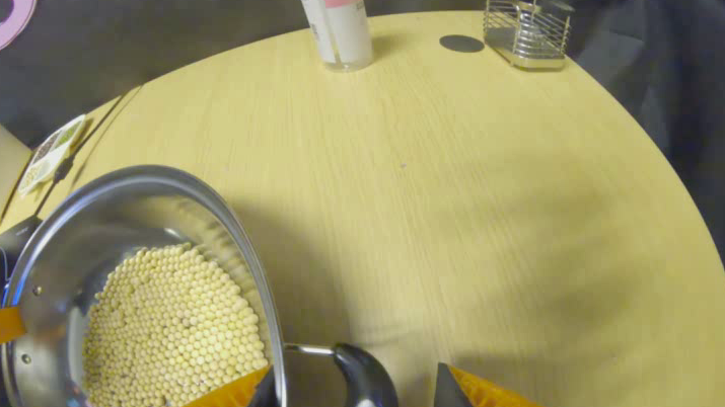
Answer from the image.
Next: the surface at 390,126 or the surface at 600,208, which is closer to the camera?
=> surface at 600,208
Please identify which of the surface at 255,317 and the surface at 207,401 is nearest the camera.
=> surface at 207,401
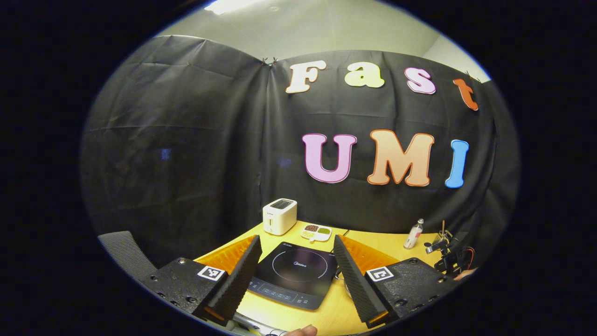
Next: the cooktop @ 294,275 or the small divided dish @ 316,232, which is closer to the camera?
=> cooktop
